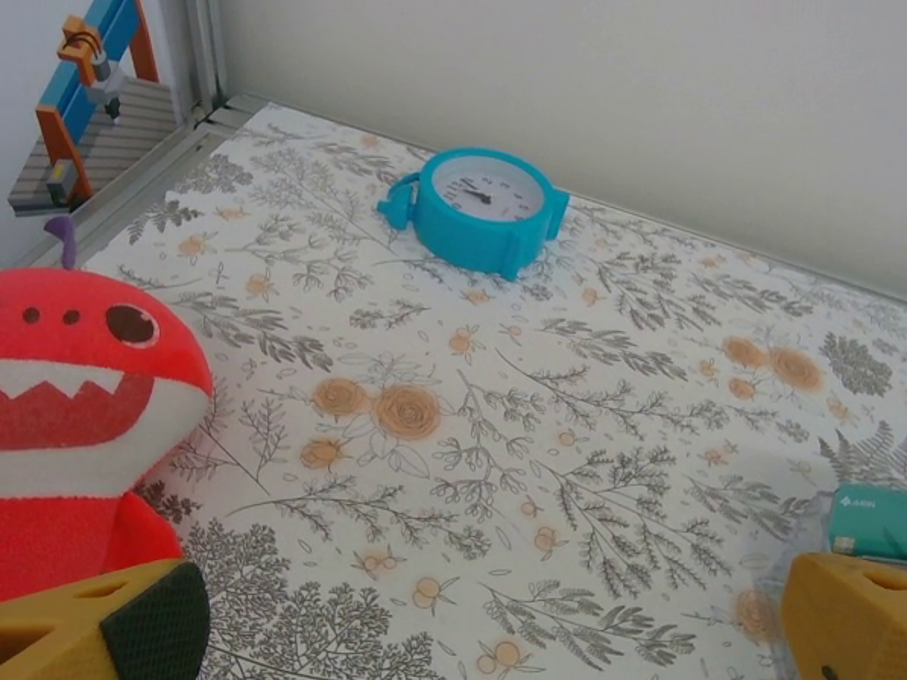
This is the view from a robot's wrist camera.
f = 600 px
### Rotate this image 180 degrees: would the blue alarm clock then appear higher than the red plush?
no

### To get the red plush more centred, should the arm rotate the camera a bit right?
no

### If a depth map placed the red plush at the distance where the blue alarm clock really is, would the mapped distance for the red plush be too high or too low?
too high

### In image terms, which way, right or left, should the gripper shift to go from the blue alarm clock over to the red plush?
left

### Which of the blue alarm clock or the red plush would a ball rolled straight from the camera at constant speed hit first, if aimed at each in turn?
the red plush

